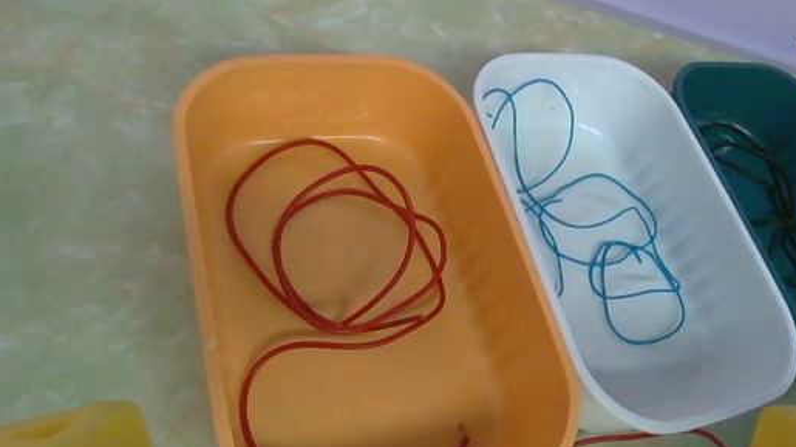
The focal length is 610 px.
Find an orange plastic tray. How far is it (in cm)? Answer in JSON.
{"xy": [354, 426], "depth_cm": 30.6}
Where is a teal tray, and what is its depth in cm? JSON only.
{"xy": [753, 96], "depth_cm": 51.6}
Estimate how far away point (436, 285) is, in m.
0.360
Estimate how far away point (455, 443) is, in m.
0.318
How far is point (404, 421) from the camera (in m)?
0.315
